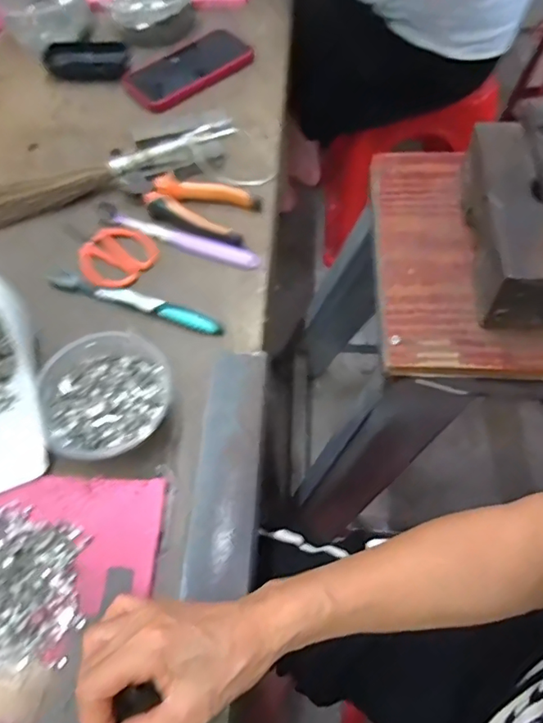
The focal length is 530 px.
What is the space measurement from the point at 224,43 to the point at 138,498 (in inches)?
23.74

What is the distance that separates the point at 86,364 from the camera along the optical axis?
0.44m

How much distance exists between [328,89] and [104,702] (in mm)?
1144

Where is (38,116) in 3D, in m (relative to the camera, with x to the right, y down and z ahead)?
(-0.290, -0.304, 0.658)

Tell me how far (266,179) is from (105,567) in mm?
422

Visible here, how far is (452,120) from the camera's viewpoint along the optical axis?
1.10 m

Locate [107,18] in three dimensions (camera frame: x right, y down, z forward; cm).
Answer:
(-21.5, -45.1, 69.6)

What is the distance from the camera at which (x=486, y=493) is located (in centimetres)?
108.2

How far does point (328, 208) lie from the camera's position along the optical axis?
1.35 meters

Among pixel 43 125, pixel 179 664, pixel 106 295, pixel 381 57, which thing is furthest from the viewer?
pixel 381 57

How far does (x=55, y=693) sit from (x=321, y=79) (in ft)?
3.73

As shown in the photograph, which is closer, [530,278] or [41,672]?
[41,672]

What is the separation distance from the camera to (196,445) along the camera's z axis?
17.31 inches

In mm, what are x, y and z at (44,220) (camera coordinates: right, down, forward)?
(-245, -152, 573)

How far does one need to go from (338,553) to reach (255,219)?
13.91 inches

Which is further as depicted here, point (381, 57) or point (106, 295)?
point (381, 57)

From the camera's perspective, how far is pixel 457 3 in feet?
2.75

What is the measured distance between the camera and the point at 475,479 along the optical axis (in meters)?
1.09

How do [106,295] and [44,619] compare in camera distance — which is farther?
[106,295]

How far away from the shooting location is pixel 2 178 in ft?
1.98

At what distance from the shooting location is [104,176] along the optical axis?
0.58m

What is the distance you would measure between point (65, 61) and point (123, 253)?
32.9 centimetres

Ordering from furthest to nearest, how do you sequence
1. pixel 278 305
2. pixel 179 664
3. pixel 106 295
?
1. pixel 278 305
2. pixel 106 295
3. pixel 179 664
